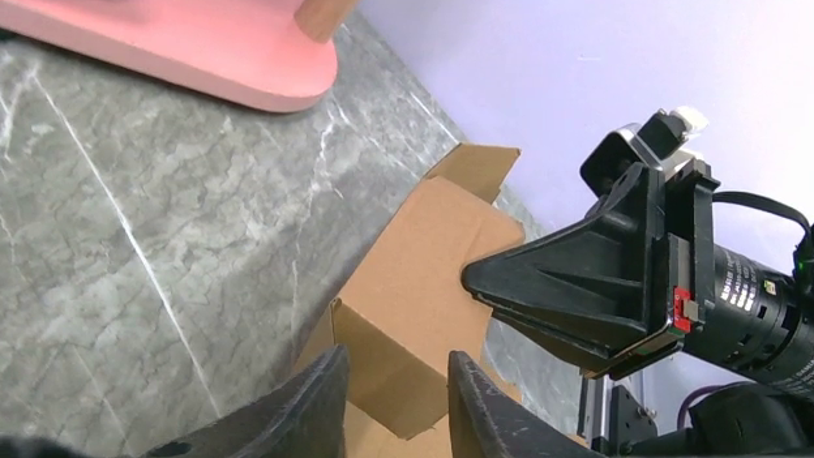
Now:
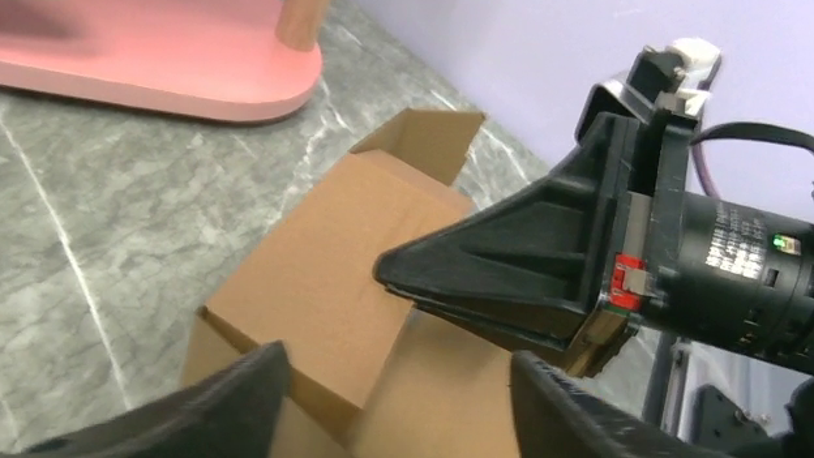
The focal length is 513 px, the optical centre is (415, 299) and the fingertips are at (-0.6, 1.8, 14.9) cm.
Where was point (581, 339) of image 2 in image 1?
[630, 351]
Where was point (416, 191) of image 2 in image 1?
[483, 213]
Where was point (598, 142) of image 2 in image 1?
[634, 187]
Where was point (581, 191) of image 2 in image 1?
[625, 227]
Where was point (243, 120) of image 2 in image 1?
[274, 110]
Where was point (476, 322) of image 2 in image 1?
[541, 331]
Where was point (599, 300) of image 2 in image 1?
[667, 323]
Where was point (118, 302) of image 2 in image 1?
[187, 297]
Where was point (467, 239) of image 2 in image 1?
[537, 259]
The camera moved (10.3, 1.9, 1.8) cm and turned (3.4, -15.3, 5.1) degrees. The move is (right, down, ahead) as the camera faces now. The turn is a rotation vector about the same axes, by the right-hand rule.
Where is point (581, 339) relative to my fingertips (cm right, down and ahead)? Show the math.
Same point in image 1: (630, 351)
Lens distortion: small
Corrected for the turn = (630, 351) rotated by (-3.4, 15.3, -5.1) degrees = (825, 364)
Parallax in x = 825 - 581 = 244 px
Pixels from centre = 825 - 415 = 410 px
Depth = (focal length × move right - pixels from centre × move ahead) / parallax = (513 × 10.3 - 410 × 1.8) / 244 = (5283.9 - 738) / 244 = 4545.9 / 244 = 18.6 cm
Right of the camera = (x - centre x) × depth / focal length = (581 - 415) × 18.6 / 513 = 6.0 cm
Down from the camera = (y - centre y) × depth / focal length = (339 - 299) × 18.6 / 513 = 1.5 cm
From the fingertips = (right, down, depth) - fingertips = (6.0, 1.5, 18.6) - (-0.6, 1.8, 14.9) = (6.6, -0.3, 3.7) cm
Between the fingers? no
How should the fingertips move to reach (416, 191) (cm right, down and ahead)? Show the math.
Same point in image 1: (483, 213)
Lens distortion: small
Corrected for the turn = (483, 213) rotated by (-3.4, 15.3, -5.1) degrees = (622, 227)
Parallax in x = 622 - 416 = 206 px
Pixels from centre = 622 - 415 = 207 px
Depth = (focal length × move right - pixels from centre × move ahead) / parallax = (513 × 10.3 - 207 × 1.8) / 206 = (5283.9 - 372.6) / 206 = 4911.3 / 206 = 23.8 cm
Right of the camera = (x - centre x) × depth / focal length = (416 - 415) × 23.8 / 513 = 0.0 cm
Down from the camera = (y - centre y) × depth / focal length = (191 - 299) × 23.8 / 513 = -5.0 cm
From the fingertips = (right, down, depth) - fingertips = (0.0, -5.0, 23.8) - (-0.6, 1.8, 14.9) = (0.6, -6.8, 8.9) cm
Between the fingers? no
